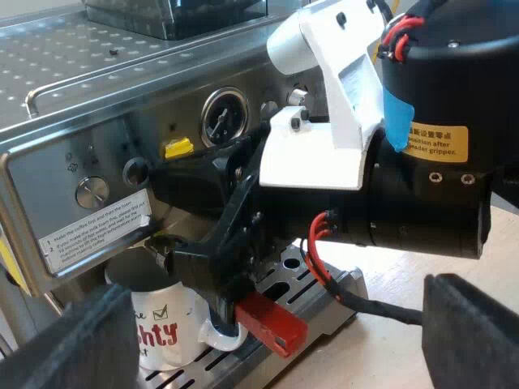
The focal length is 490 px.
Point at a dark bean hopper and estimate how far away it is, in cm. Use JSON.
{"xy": [174, 16], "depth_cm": 35.4}
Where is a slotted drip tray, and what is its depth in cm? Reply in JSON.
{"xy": [304, 279], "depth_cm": 53.2}
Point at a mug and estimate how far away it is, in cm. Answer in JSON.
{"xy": [166, 328], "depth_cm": 41.3}
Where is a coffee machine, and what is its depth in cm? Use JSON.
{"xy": [73, 105], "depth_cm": 26.3}
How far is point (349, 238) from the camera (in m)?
0.25
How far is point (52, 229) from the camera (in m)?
0.27
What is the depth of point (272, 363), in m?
0.46
